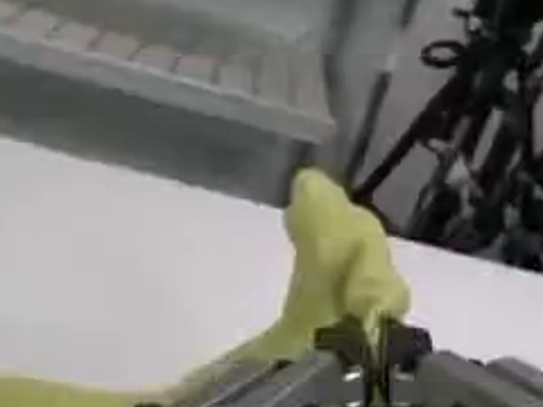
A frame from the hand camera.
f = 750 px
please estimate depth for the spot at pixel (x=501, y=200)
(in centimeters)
116.0
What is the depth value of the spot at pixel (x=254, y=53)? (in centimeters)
125.0
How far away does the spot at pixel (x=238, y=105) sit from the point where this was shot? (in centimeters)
102.0
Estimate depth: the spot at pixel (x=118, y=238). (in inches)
19.8
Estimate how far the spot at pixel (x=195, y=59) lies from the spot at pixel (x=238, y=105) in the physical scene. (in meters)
0.167
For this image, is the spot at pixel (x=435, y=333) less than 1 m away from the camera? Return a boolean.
True
